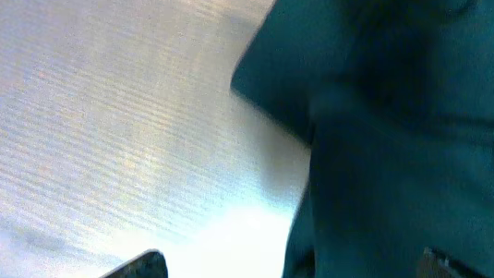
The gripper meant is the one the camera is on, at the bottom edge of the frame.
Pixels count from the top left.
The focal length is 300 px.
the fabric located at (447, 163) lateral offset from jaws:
10.4 cm right
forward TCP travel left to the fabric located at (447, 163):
10.7 cm
